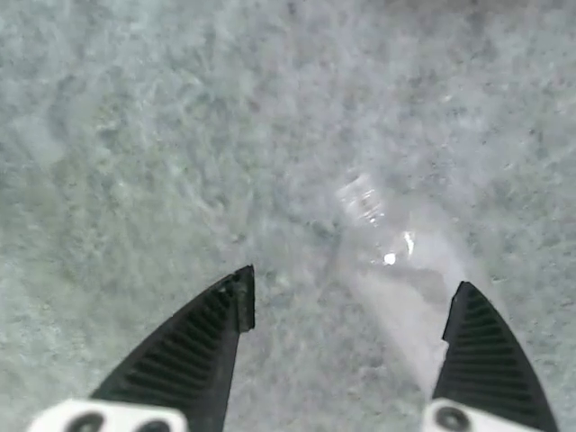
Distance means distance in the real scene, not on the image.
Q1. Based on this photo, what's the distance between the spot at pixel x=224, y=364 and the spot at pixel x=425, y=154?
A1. Roughly 0.108 m in a straight line.

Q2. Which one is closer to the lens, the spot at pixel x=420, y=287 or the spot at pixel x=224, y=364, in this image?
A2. Closer: the spot at pixel x=224, y=364

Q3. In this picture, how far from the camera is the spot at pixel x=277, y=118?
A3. Its depth is about 0.156 m.

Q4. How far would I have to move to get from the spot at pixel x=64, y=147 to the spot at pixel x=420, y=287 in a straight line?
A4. Just about 0.163 m.

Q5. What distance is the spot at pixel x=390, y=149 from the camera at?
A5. The camera is 0.158 m from the spot at pixel x=390, y=149.

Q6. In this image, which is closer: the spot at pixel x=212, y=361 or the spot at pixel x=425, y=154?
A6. The spot at pixel x=212, y=361 is nearer.

